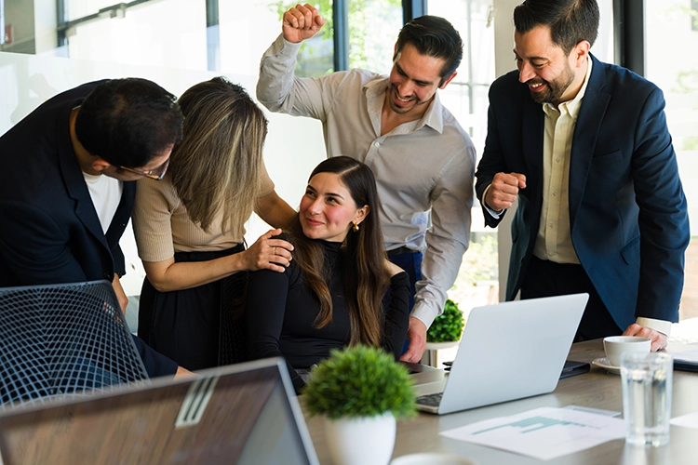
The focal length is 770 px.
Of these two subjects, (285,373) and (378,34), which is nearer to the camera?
(285,373)

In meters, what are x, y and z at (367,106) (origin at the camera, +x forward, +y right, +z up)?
(2.69, 0.06, 0.44)

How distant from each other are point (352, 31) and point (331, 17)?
0.46 feet

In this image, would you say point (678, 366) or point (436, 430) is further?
point (678, 366)

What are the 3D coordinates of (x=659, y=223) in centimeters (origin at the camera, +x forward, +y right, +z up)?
(217, 87, 2)

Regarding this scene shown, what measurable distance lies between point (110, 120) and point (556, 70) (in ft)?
4.13

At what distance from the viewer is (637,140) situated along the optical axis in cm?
220

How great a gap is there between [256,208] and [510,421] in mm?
1463

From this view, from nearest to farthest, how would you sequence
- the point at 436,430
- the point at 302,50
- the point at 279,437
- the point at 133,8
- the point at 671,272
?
the point at 279,437
the point at 436,430
the point at 671,272
the point at 133,8
the point at 302,50

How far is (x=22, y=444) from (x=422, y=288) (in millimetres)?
1895

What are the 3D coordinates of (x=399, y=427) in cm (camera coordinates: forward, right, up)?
(132, 9, -33)

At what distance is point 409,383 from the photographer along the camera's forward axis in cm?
106

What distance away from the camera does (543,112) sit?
2.36 meters

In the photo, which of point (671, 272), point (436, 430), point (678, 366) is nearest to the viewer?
point (436, 430)

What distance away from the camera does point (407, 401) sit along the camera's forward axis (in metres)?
1.05

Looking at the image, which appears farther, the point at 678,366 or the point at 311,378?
the point at 678,366

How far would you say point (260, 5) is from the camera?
3.78 meters

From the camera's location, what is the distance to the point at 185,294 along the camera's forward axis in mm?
2234

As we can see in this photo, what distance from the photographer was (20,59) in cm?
302

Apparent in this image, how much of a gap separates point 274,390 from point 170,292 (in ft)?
4.72

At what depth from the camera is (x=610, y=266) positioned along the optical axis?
229cm

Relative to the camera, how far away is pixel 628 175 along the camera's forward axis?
2.26 m

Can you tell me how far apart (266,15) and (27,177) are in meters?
2.23
